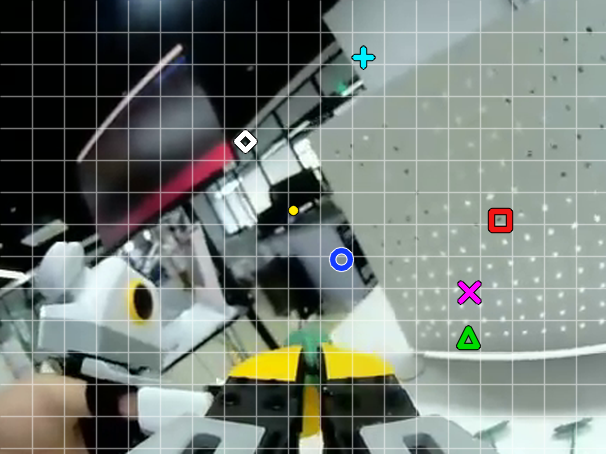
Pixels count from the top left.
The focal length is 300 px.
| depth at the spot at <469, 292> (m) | 0.30 |
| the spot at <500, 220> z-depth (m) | 0.25 |
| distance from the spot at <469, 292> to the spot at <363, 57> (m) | 2.85 |
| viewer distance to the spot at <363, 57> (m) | 2.53 |
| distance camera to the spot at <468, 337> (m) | 0.33 |
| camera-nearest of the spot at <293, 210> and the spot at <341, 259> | spot at <341, 259> |
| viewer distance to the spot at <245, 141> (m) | 5.45 |
